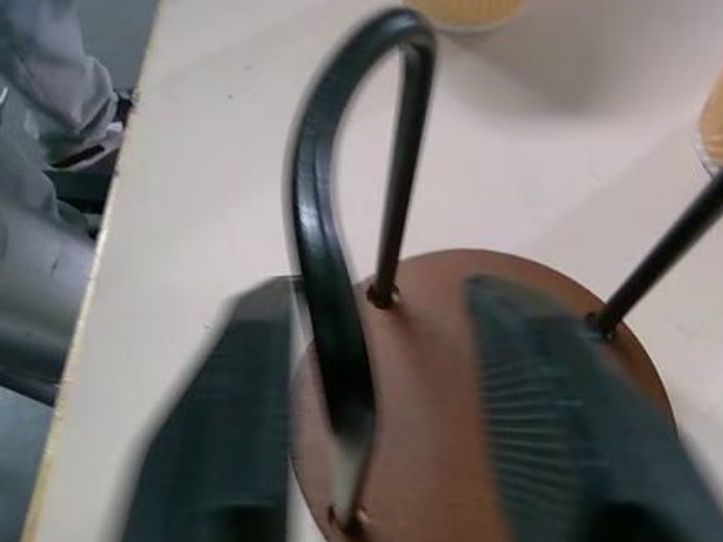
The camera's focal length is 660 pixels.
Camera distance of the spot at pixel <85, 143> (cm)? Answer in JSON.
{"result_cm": 88.6}

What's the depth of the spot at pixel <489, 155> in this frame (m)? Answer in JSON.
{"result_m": 0.238}

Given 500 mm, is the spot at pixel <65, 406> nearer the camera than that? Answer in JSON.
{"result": true}

